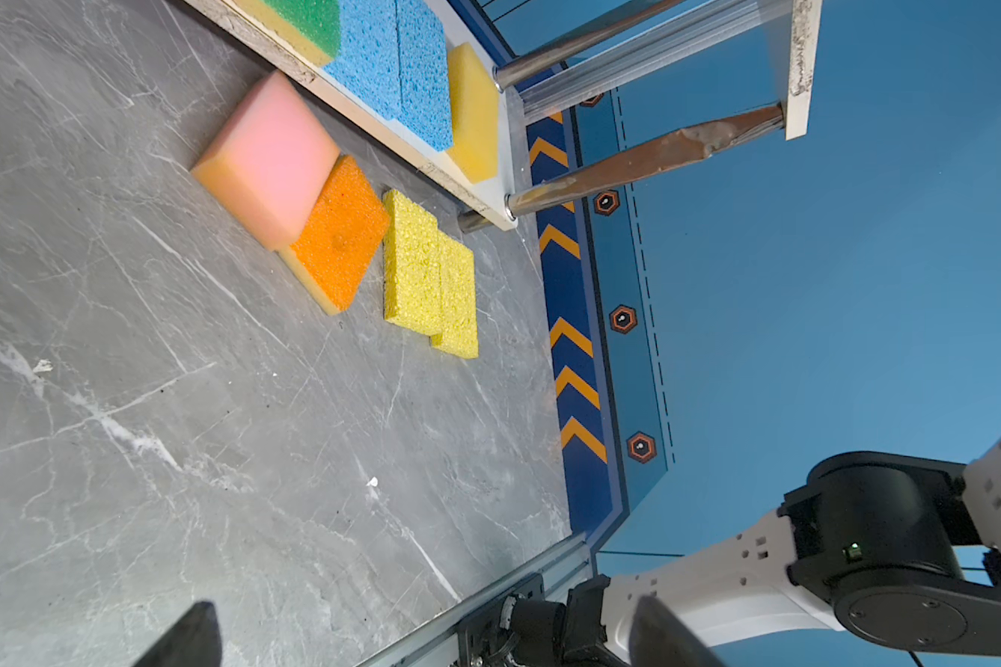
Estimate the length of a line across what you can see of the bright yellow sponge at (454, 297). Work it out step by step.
True size ≈ 12.4 cm
Edge pixels: (454, 240), (454, 354)
Size in the image = 354 - 240 = 114 px
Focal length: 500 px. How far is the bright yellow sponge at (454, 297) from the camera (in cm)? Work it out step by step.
Distance = focal length * true size / size in the image = 500 * 12.4 / 114 = 54.4 cm
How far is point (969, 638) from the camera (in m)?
0.267
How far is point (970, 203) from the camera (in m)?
0.621
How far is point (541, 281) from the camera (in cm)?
83.9
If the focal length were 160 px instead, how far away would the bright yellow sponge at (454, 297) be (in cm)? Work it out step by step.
Distance = focal length * true size / size in the image = 160 * 12.4 / 114 = 17.4 cm
